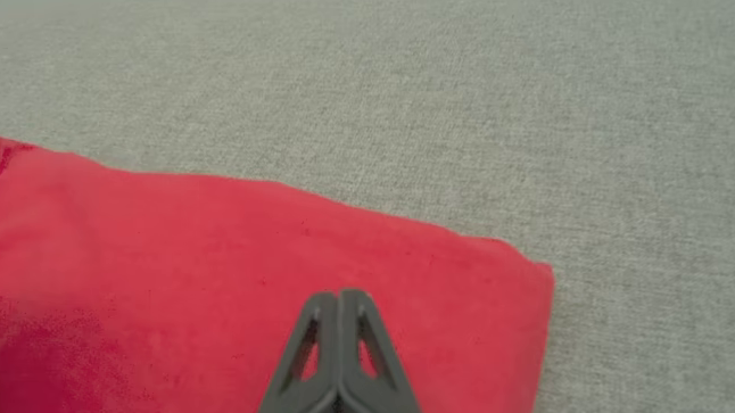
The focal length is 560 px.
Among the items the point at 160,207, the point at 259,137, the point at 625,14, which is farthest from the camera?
the point at 625,14

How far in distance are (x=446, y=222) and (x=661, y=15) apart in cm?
17.8

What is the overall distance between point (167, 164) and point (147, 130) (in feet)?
0.107

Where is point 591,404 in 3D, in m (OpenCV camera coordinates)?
(0.055, 0.049, 0.139)

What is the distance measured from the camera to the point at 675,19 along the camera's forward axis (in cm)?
28.1

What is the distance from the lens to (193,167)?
0.743 feet

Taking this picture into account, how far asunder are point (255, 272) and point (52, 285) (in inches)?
2.27

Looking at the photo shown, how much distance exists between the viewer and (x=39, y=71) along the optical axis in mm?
321

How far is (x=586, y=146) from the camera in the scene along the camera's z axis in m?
0.210

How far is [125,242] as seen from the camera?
0.510ft

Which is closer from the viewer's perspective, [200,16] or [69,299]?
[69,299]

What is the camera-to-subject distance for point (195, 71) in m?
0.291

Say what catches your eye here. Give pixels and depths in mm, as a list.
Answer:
- red cloth (137, 308): 139 mm

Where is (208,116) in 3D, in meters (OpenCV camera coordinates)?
(-0.071, -0.040, 0.254)

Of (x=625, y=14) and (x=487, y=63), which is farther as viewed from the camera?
(x=625, y=14)

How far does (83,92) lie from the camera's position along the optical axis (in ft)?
0.949

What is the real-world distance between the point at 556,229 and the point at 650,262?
0.027 m

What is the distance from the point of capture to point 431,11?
316 millimetres
